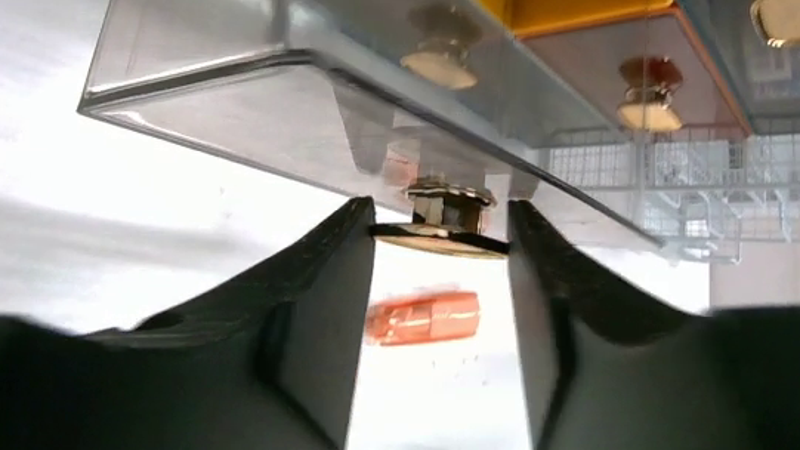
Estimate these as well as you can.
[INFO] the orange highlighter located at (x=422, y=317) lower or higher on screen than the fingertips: Lower.
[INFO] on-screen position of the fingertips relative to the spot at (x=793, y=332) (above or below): Above.
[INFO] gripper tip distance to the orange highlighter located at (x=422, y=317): 18 centimeters.
